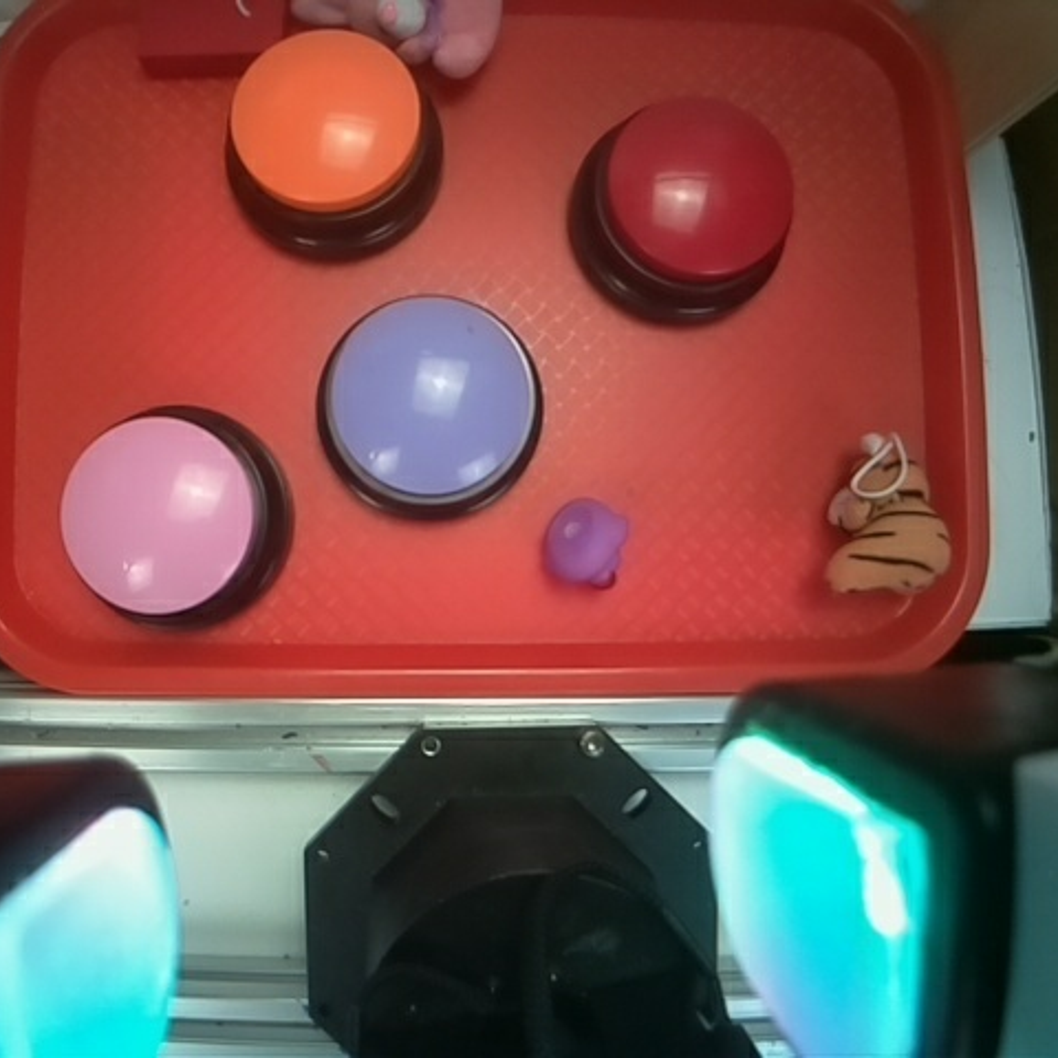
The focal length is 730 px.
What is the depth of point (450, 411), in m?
0.250
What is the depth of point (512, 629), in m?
0.273
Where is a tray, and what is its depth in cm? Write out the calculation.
Position in the image: (1, 331)
Edges: (471, 84), (471, 695)
Apparent span = 695 - 84 = 611 px
Physical span ≈ 23.8 cm
Depth = focal length * physical span / apparent span = 730 * 23.8 / 611 = 28.4 cm
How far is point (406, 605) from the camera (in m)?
0.272
